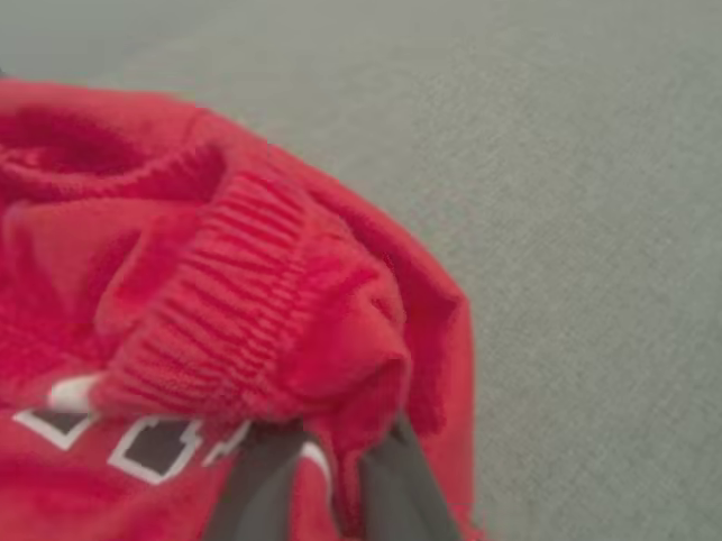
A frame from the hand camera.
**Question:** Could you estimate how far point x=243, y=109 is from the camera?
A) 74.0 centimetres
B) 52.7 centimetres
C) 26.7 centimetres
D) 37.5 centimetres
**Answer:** C

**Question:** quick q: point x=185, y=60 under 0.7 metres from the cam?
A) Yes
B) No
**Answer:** A

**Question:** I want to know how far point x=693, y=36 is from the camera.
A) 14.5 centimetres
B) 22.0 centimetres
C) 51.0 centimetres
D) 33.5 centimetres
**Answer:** D

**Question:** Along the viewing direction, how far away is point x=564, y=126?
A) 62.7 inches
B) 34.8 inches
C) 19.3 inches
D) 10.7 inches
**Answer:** D

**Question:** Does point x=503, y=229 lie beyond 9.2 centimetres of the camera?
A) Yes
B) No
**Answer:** A

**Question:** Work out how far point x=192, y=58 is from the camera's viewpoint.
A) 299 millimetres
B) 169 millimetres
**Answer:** A

